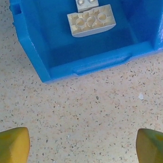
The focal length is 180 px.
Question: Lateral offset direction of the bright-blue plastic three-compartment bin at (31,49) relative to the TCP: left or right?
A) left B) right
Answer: A)

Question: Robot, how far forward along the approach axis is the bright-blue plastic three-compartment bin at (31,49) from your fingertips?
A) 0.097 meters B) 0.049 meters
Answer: A)

